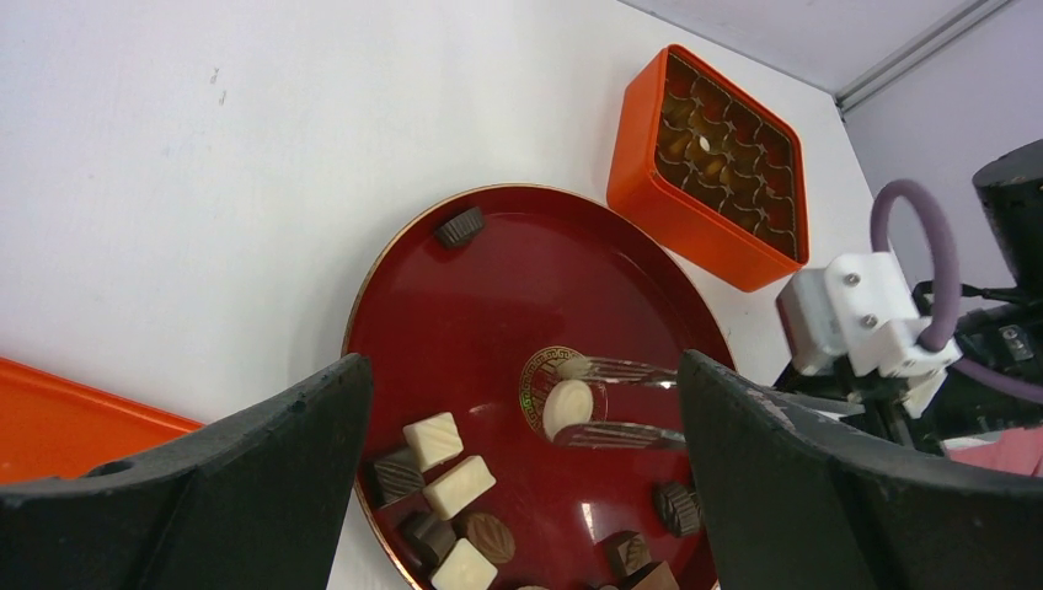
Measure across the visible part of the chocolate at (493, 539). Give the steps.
Real span ≈ 3.4 cm
Edges: (467, 515), (512, 557)
Apparent span = sqrt((512 - 467)^2 + (557 - 515)^2) = 62 px
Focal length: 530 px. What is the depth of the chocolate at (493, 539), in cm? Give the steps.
Depth = focal length * real span / apparent span = 530 * 3.4 / 62 = 29.1 cm
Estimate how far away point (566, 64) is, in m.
0.50
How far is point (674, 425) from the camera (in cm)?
39.4
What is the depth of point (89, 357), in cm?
24.4
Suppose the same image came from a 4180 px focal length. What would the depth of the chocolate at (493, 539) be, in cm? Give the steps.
Depth = focal length * real span / apparent span = 4180 * 3.4 / 62 = 229.2 cm
